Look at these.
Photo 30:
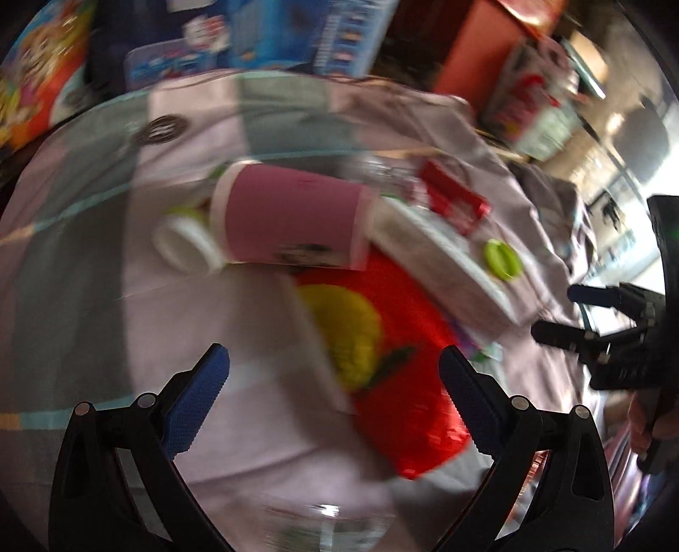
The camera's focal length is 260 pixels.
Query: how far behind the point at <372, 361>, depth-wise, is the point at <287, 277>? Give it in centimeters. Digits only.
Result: 2.8
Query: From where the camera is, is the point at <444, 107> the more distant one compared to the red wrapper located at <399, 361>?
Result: Yes
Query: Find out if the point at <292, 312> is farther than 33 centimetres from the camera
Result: No
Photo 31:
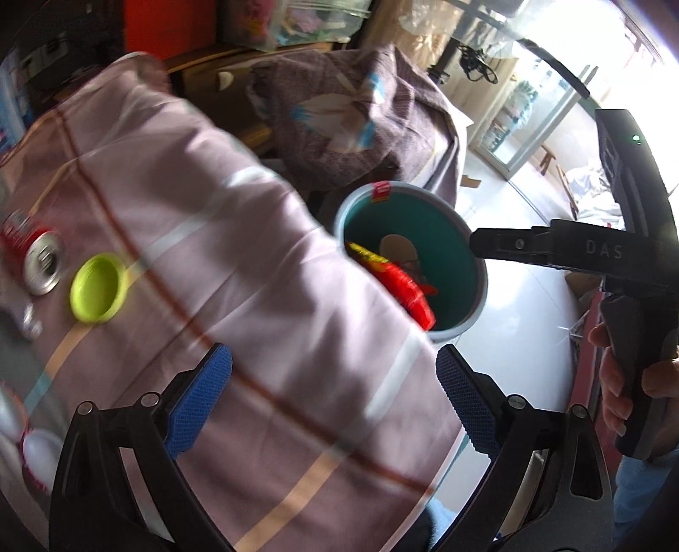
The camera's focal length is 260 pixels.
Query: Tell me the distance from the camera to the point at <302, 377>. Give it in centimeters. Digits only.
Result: 15.7
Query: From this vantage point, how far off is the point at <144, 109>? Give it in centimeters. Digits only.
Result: 19.4
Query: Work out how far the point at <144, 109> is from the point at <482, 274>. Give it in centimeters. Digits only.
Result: 48.9
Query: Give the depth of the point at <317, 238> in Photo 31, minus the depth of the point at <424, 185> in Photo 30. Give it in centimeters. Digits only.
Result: -5.1
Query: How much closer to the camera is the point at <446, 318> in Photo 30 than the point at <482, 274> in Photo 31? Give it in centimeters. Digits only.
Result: 15.3
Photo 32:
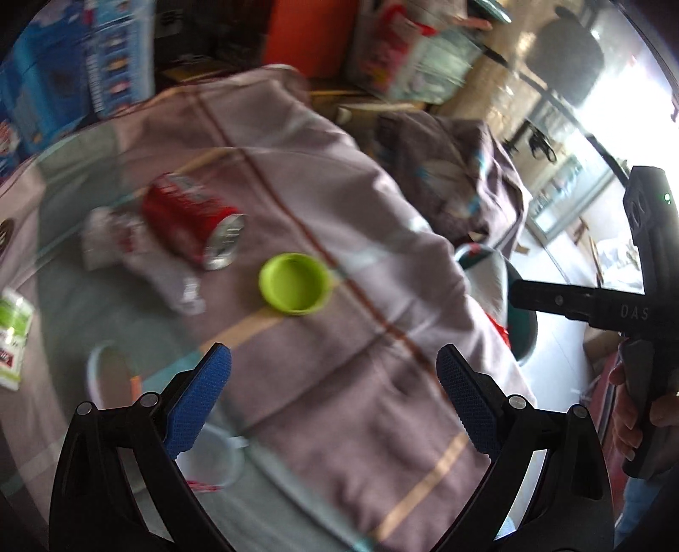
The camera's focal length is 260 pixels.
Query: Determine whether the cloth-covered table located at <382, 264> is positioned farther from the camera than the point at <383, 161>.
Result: No
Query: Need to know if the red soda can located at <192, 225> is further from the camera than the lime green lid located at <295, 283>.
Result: No
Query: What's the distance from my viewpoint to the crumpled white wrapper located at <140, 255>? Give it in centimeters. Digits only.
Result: 17.2
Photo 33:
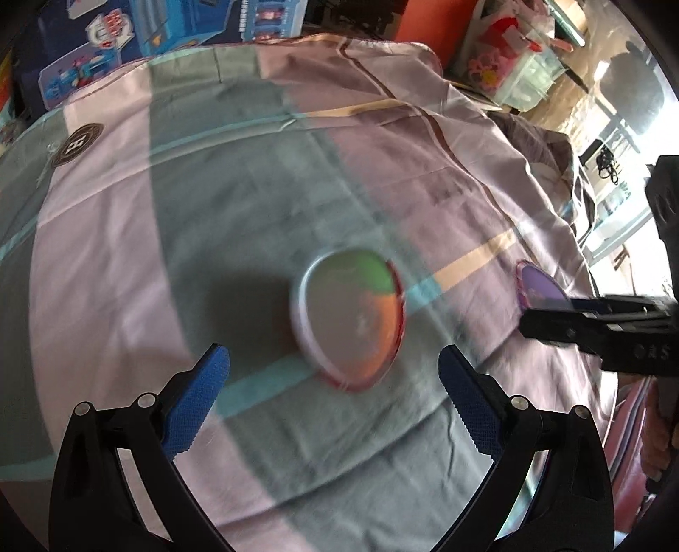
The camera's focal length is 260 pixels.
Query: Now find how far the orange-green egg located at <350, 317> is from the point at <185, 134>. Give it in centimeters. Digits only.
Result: 21.5
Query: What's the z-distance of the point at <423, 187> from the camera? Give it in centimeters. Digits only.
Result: 21.4
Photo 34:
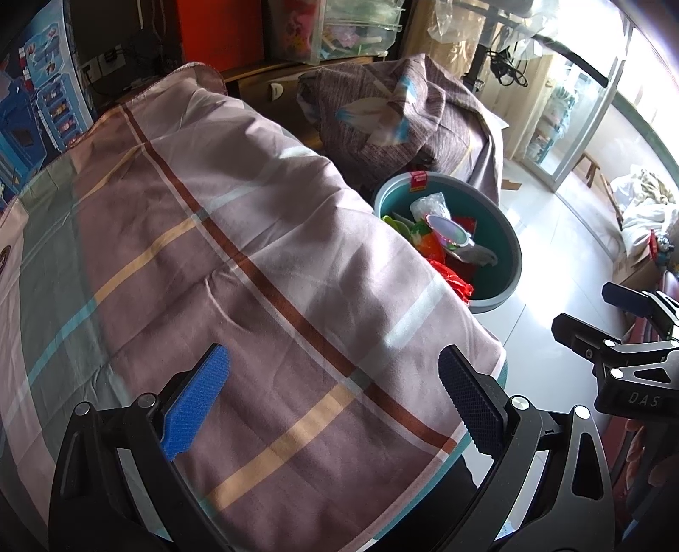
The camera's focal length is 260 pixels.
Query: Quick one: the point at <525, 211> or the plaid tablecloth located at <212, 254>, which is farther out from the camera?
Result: point at <525, 211>
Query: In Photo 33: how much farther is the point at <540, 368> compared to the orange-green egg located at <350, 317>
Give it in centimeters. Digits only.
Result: 3.0
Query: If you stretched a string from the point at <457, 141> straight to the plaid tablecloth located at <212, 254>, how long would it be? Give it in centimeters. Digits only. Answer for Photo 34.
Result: 43.0
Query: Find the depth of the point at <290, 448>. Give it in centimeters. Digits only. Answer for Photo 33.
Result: 10.6
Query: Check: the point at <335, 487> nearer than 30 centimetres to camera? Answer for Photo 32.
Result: Yes
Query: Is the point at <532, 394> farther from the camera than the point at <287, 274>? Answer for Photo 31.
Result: Yes
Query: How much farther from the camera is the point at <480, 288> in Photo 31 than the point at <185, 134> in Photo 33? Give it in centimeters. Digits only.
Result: 13.3
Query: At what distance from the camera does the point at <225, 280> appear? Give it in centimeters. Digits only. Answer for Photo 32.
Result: 21.1
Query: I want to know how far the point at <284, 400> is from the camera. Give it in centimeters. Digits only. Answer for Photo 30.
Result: 14.9
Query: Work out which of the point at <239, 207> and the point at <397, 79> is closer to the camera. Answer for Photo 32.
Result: point at <239, 207>
